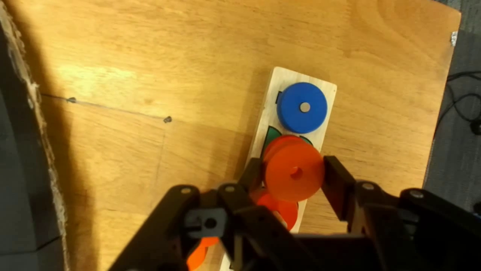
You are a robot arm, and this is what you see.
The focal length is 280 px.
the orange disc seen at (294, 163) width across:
3.4 cm
